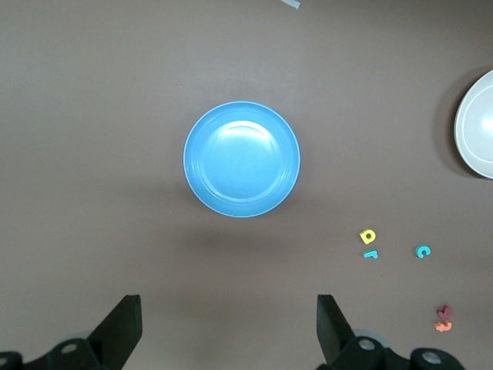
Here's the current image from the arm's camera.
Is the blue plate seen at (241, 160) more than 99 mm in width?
yes
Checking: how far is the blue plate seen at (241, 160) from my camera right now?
~0.525 m
